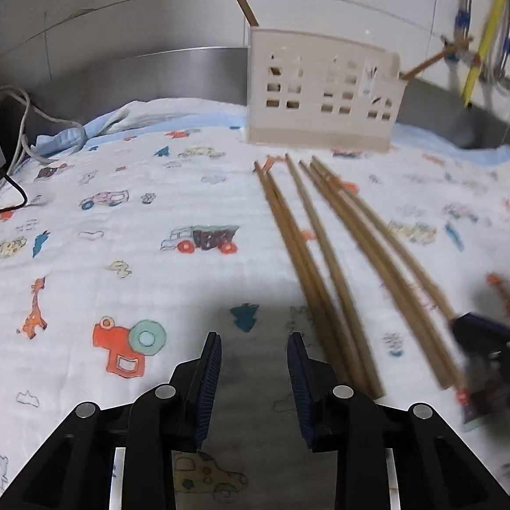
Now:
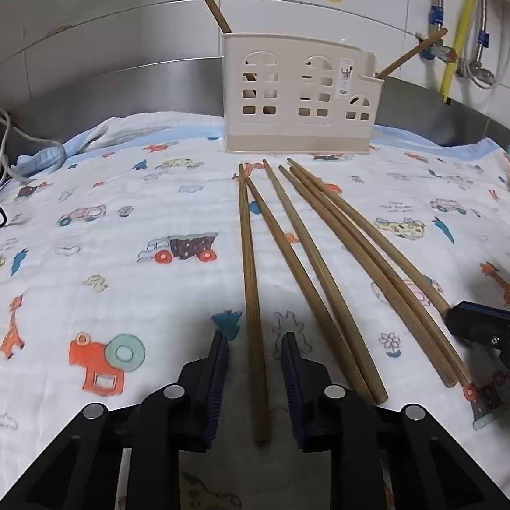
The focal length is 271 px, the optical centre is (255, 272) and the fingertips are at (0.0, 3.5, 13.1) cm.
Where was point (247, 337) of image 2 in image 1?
[262, 330]
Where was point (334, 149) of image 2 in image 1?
[354, 147]
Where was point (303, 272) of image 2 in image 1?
[316, 270]
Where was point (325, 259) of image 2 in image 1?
[338, 259]
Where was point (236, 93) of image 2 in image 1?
[261, 86]
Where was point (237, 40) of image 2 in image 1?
[263, 35]
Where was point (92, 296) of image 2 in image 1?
[116, 281]
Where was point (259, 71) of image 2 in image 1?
[285, 66]
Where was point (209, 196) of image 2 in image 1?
[231, 188]
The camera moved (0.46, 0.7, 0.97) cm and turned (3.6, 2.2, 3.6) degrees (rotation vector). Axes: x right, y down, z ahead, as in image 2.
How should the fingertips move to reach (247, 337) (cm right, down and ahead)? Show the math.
In image 1: (262, 330)
Lens distortion: too large to triangulate
Depth: about 13.1 cm
Right of the camera = (x - centre x) * depth / focal length = (247 - 255) * 13.1 / 271 = -0.4 cm
Down from the camera = (y - centre y) * depth / focal length = (337 - 272) * 13.1 / 271 = 3.1 cm
Offset = (right, down, depth) - fingertips = (-0.4, 3.1, 13.1) - (0.0, 3.5, 13.1) = (-0.4, -0.4, 0.0) cm
Between the fingers? yes
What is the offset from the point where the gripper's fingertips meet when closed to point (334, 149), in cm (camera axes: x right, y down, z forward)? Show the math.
In image 1: (354, 147)
Lens distortion: too large to triangulate
Depth: about 29.9 cm
Right of the camera: about 9.7 cm
Down from the camera: about -15.1 cm
Offset = (right, down, depth) - fingertips = (9.7, -15.1, 29.9) - (0.0, 3.5, 13.1) = (9.7, -18.6, 16.8) cm
Between the fingers? no
